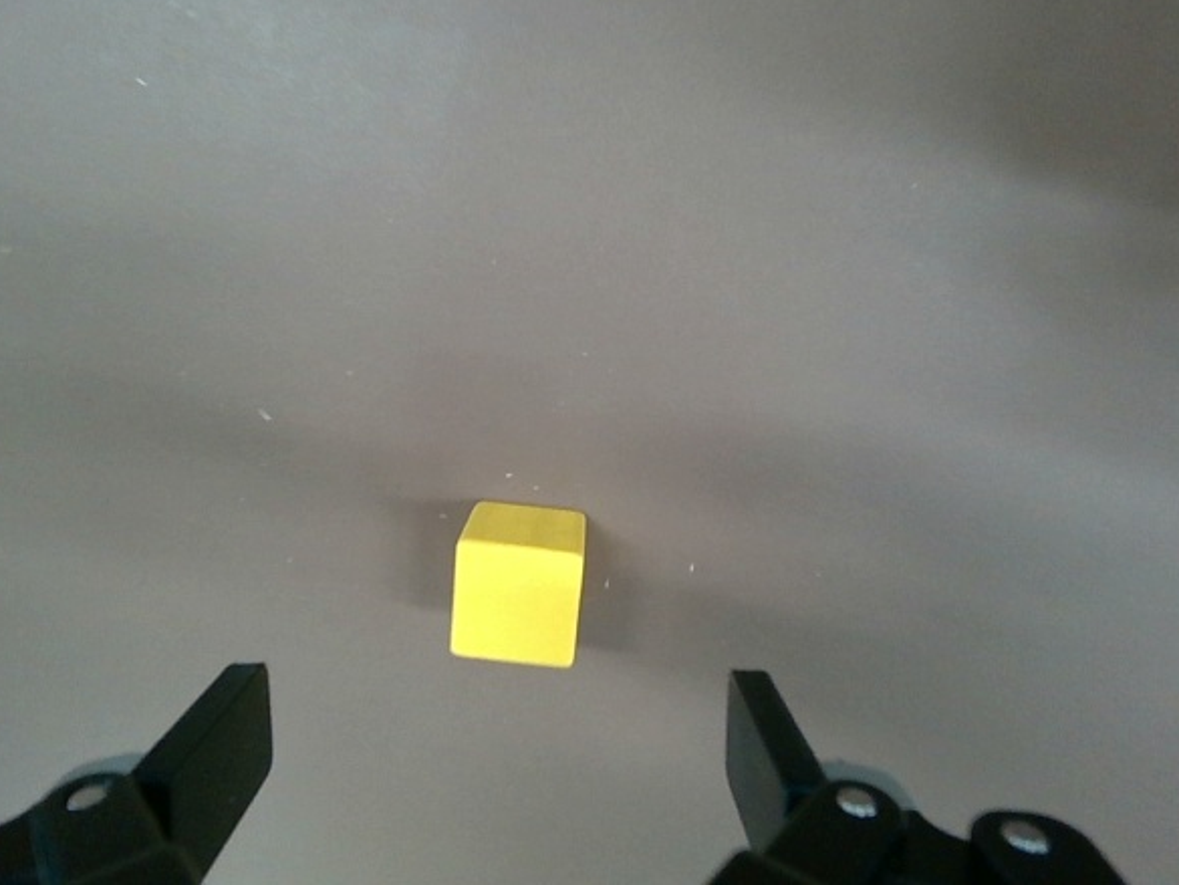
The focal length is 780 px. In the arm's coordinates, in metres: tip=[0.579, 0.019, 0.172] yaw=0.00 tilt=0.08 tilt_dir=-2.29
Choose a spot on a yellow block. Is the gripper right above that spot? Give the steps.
Yellow block: pixel (518, 563)
Spot straight below the gripper: (551, 467)
Error right in the picture ≈ -0.011 m
Error up in the picture ≈ -0.024 m
Picture right, in the arm's axes = (cos(yaw), sin(yaw)) = (cos(0.00), sin(0.00)) = (1.000, 0.000)
Picture up, in the arm's axes = (-sin(yaw), cos(yaw)) = (0.000, 1.000)
Move = error right * picture right + error up * picture up = -0.011 * (1.000, 0.000) + (-0.024) * (0.000, 1.000) = (-0.011, -0.024) m
Goal = tip + move = (0.579, 0.019) + (-0.011, -0.024) = (0.568, -0.005) m
Length of the move = sqrt((-0.011)^2 + (-0.024)^2) = 0.026 m
Lined up (within 0.02 m)? 0.026 >= 0.02, so no
